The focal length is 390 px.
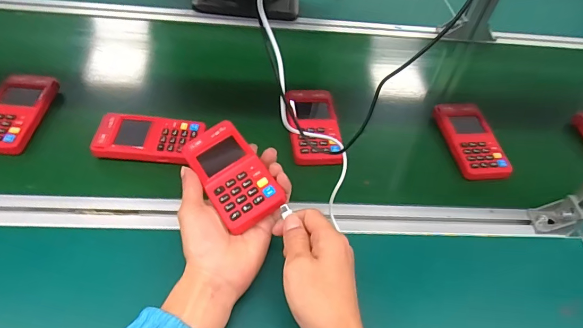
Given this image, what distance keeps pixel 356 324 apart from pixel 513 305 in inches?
8.61

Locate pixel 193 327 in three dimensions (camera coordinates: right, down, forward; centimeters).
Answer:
(-8.6, 14.4, 34.2)

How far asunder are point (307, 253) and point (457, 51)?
60.9 centimetres

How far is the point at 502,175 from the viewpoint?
52.2 centimetres

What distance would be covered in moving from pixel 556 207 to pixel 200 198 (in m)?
0.438

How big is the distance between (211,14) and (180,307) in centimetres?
57.6

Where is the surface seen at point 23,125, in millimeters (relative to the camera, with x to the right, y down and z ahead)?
(-348, -50, 506)

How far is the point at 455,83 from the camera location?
0.806 meters

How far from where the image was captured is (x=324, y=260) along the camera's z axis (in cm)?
33.6

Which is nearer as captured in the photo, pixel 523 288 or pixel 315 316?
pixel 315 316

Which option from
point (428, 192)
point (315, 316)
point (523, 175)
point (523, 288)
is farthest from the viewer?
point (428, 192)

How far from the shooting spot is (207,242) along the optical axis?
0.378m

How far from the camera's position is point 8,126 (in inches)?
19.91

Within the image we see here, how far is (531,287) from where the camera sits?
0.437m

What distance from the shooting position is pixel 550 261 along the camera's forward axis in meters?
0.456

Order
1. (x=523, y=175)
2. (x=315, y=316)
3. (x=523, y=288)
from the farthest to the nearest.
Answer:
(x=523, y=175)
(x=523, y=288)
(x=315, y=316)

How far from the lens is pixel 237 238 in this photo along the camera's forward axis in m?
0.398

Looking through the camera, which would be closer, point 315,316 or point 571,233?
point 315,316

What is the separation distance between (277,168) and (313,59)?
51.4 cm

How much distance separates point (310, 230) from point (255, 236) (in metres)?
0.063

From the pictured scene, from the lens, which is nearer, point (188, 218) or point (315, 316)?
point (315, 316)

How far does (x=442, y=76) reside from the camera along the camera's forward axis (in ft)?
2.709

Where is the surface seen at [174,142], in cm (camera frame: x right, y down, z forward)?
(-15.4, -2.8, 51.3)
